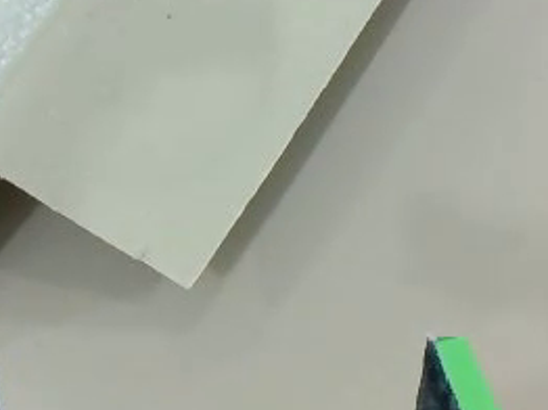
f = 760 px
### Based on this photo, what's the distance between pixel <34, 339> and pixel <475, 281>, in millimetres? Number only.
239

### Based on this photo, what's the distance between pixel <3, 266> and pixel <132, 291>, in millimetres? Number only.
76

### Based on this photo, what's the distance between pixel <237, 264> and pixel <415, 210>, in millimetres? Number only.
98

